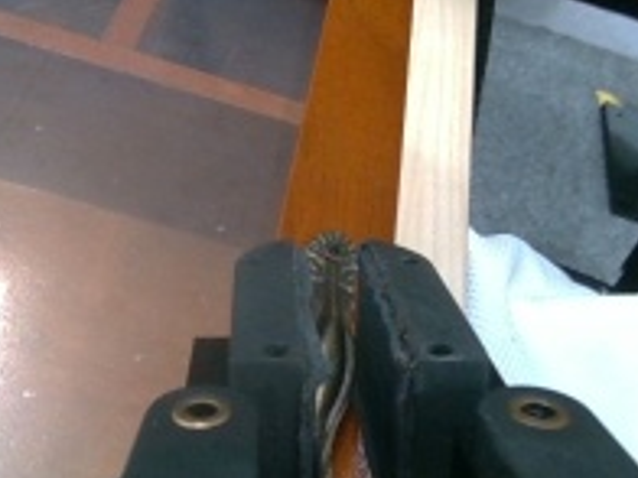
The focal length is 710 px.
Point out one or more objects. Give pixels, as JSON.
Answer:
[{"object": "small ornate brass latch", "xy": [327, 255]}]

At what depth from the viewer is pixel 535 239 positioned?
1.300m

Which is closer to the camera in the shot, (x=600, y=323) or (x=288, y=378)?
(x=288, y=378)

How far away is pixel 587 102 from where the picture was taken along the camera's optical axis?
160.5 cm

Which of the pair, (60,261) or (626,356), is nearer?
(60,261)

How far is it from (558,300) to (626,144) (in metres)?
1.347

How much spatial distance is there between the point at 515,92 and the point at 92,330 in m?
1.501

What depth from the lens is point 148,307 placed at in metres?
0.170

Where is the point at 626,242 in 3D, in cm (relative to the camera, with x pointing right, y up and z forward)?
(56.8, -0.7, 136.7)

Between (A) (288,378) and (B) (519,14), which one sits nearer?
(A) (288,378)

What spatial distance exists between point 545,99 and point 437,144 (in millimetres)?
1414

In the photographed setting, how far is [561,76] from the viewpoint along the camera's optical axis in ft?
5.385

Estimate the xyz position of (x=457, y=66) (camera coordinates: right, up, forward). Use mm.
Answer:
(53, 68, 285)

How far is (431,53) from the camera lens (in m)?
0.285

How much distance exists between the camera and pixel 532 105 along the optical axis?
154.0 cm

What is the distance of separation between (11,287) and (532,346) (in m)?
0.181

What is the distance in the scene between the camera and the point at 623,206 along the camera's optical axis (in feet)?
4.581

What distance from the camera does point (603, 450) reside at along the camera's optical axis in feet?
0.221
